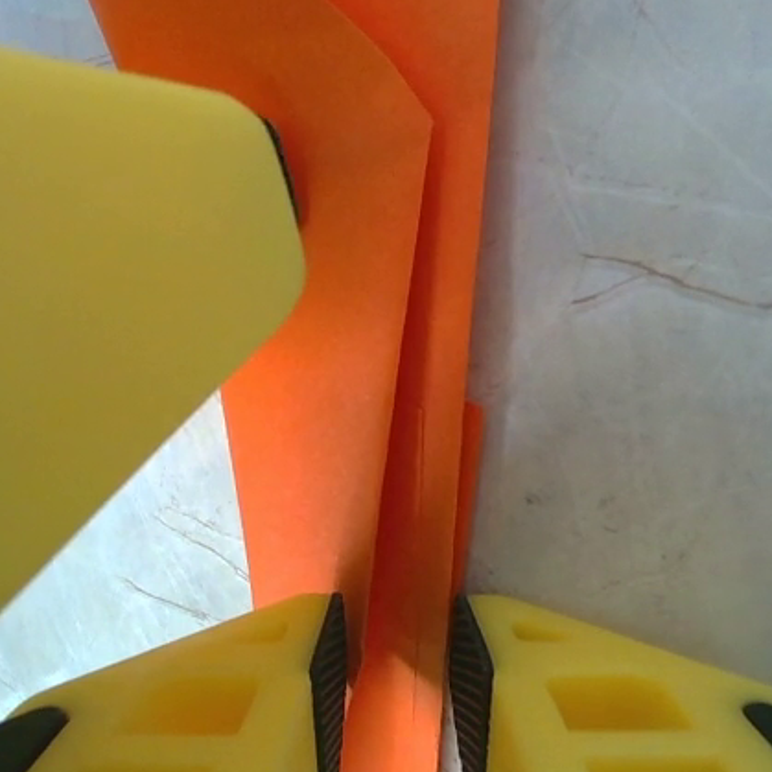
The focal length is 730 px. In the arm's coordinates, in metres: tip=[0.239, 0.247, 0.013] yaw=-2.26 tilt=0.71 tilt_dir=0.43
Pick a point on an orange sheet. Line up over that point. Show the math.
Orange sheet: pixel (196, 4)
Spot straight below the gripper: (410, 622)
Offset right in the picture: about -0.033 m
Offset up in the picture: about 0.081 m
Picture right, in the arm's axes = (cos(yaw), sin(yaw)) = (cos(-2.26), sin(-2.26)) = (-0.636, -0.772)
Picture up, in the arm's axes = (-sin(yaw), cos(yaw)) = (0.772, -0.636)
Move = offset right * picture right + offset up * picture up = -0.033 * (-0.636, -0.772) + 0.081 * (0.772, -0.636) = (0.084, -0.026) m
Target = tip + move = (0.239, 0.247) + (0.084, -0.026) = (0.323, 0.221) m
Distance to move = sqrt(0.084^2 + (-0.026)^2) = 0.088 m
Lined up to begin with (within 0.02 m)? 0.088 >= 0.02, so no
